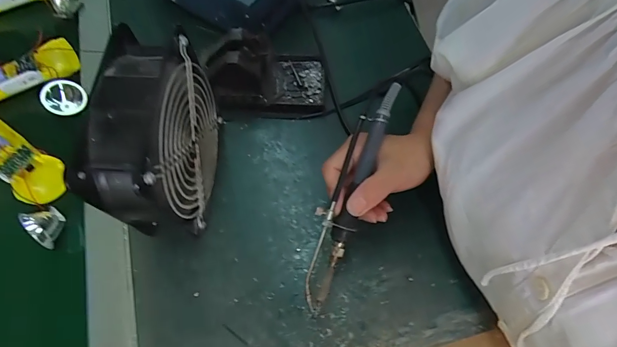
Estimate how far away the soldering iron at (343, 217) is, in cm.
30.9
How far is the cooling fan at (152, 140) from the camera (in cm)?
31.6
